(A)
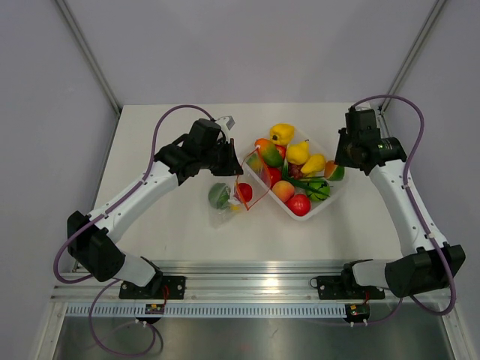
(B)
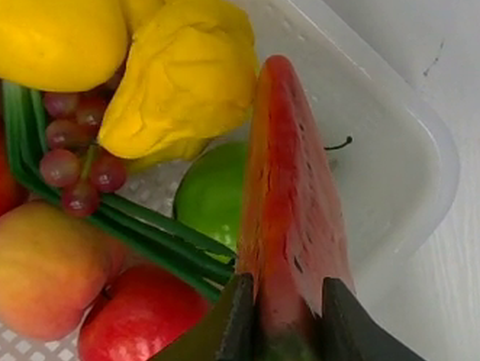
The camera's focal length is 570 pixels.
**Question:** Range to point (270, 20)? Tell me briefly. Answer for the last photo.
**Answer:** 279 millimetres.

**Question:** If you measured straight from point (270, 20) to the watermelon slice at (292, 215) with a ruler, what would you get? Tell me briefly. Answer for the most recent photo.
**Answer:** Straight line: 145 millimetres.

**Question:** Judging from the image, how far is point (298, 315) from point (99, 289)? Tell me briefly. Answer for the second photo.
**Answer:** Looks like 204 millimetres.

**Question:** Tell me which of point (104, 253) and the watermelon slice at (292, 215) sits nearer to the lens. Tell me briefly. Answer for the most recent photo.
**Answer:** Going with the watermelon slice at (292, 215).

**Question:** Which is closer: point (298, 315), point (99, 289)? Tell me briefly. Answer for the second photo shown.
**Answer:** Point (298, 315) is closest.

